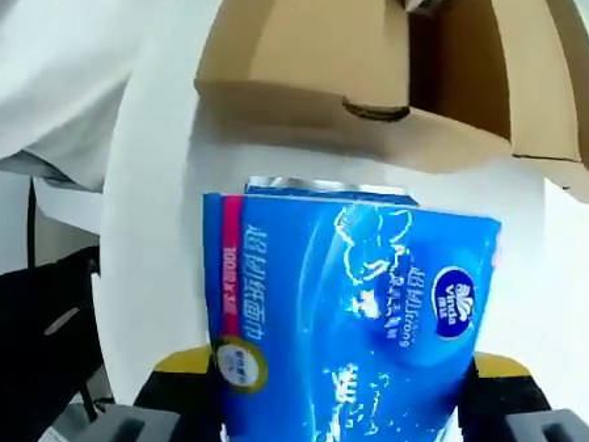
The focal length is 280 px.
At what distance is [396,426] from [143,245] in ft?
0.663

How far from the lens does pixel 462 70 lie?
14.6cm

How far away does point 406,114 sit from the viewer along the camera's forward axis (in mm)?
103

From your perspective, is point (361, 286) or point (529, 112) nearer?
point (361, 286)

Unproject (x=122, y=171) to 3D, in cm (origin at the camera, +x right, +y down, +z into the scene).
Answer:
(-14.3, -4.1, 19.4)

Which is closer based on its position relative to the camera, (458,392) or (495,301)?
(458,392)

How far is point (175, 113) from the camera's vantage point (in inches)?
7.64

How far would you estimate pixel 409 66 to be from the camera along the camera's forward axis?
0.630 feet

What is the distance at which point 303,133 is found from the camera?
0.509ft

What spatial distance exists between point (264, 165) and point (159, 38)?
17.0 cm

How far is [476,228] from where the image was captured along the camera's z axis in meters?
0.067

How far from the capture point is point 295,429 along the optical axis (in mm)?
69

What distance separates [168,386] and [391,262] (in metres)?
0.080

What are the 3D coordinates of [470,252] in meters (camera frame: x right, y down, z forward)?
(0.049, 0.009, 0.066)

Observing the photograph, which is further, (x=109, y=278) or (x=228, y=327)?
(x=109, y=278)

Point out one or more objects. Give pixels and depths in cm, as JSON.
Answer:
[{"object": "white table", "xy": [154, 186], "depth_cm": 19.4}, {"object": "soft blue tissue pack", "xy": [344, 344], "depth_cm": 6.7}, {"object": "open box", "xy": [416, 55], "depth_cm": 19.2}]

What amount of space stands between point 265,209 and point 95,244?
0.697 ft

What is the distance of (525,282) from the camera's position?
0.644ft
